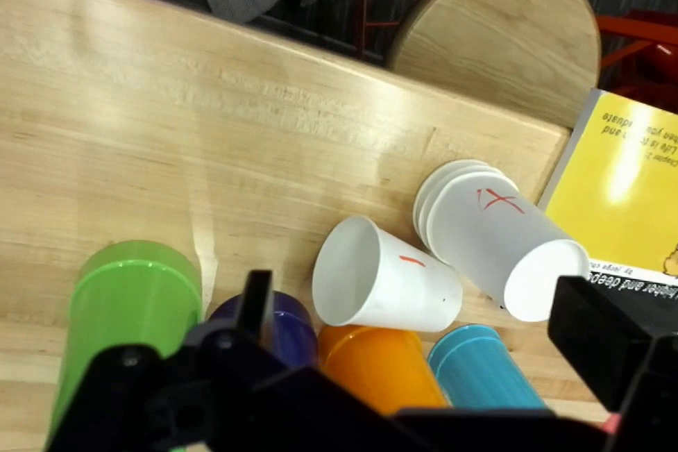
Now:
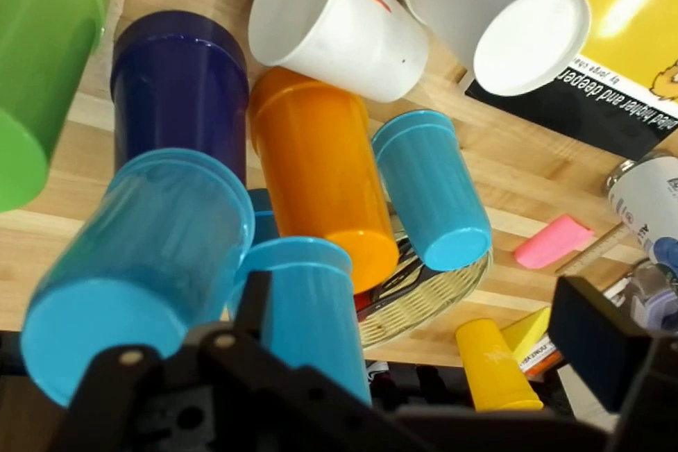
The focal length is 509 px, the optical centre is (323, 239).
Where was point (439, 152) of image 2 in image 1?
[492, 362]
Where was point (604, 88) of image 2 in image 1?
[621, 279]
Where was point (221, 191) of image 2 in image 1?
hidden
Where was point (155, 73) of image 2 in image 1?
hidden
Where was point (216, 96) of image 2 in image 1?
[296, 357]
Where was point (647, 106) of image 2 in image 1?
[667, 286]
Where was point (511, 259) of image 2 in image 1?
hidden
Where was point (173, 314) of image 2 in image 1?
out of view
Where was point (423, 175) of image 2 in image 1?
[483, 387]
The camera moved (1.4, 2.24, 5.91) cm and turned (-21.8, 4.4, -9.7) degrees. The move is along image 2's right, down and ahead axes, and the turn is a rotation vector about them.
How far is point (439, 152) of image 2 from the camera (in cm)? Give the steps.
Match in image 1: (492, 362)
Lens distortion: small
With the camera's turn undone = (492, 362) rotated by (21.8, -4.4, 9.7) degrees = (440, 188)
Disparity in y = 188 − 152 = 36 px
Pixels from centre = 188 − 239 = -51 px
Depth = (focal length × move down − pixels from centre × move ahead) / disparity = (509 × 2.24 − (-51) × 5.91) / 36 = (1140.16 − (-301.41)) / 36 = 1441.57 / 36 = 40.0 cm
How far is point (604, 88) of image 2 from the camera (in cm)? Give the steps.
Match in image 1: (621, 279)
Lens distortion: small
With the camera's turn undone = (621, 279) rotated by (21.8, -4.4, 9.7) degrees = (583, 131)
Disparity in y = 131 − 88 = 43 px
Pixels from centre = 131 − 239 = -108 px
Depth = (focal length × move down − pixels from centre × move ahead) / disparity = (509 × 2.24 − (-108) × 5.91) / 43 = (1140.16 − (-638.28)) / 43 = 1778.44 / 43 = 41.4 cm
